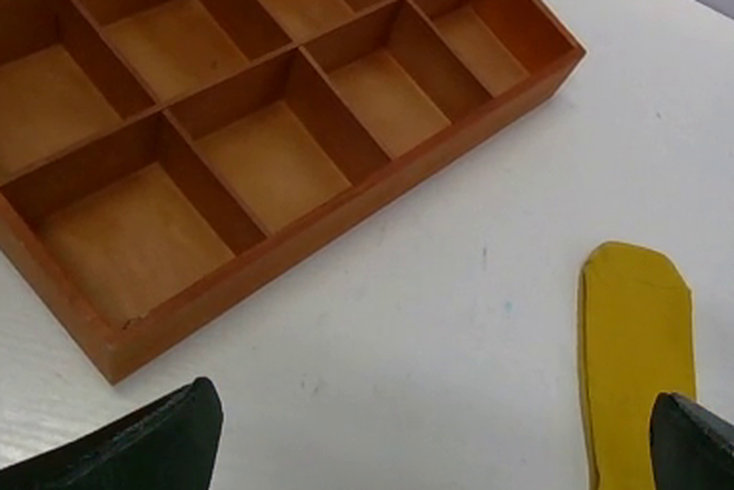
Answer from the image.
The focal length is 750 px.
Q1. Are my jaws positioned on the left of the sock at (639, 358)?
A1. Yes

Q2. Which direction in the image, down or up, should the sock at (639, 358) be moved toward the tray at (222, 52)?
A2. Up

Q3. Horizontally, is the tray at (222, 52) to the left or right of the gripper in the frame?
A3. Left

